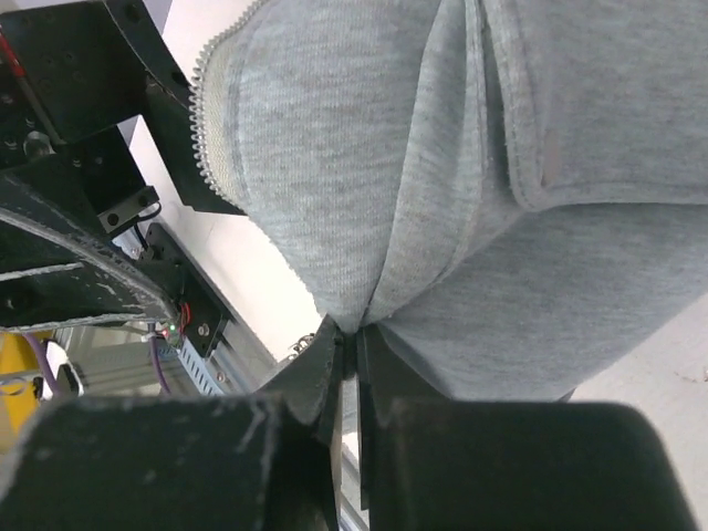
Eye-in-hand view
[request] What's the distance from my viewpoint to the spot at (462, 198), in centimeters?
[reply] Approx. 10.8 cm
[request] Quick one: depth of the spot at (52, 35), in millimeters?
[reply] Approx. 178 mm
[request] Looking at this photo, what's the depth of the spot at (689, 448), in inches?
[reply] Approx. 8.7 in
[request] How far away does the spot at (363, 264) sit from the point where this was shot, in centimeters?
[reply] Approx. 11.4 cm
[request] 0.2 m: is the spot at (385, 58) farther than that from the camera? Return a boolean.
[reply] False
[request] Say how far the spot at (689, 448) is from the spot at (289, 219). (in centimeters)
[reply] Approx. 24.2 cm
